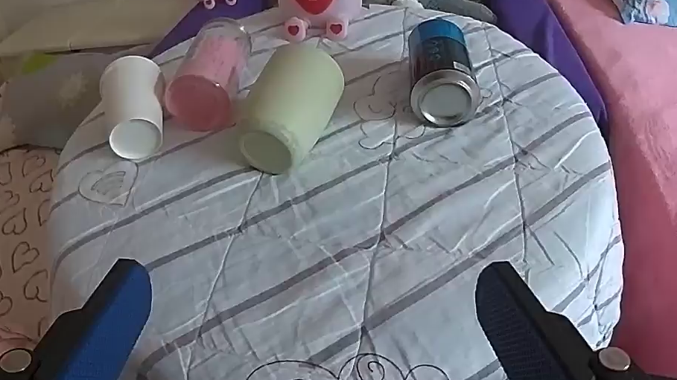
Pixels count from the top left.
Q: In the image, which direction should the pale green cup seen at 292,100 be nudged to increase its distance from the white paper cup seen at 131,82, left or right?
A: right
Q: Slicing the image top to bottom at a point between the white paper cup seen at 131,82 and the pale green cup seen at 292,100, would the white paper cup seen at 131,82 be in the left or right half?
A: left
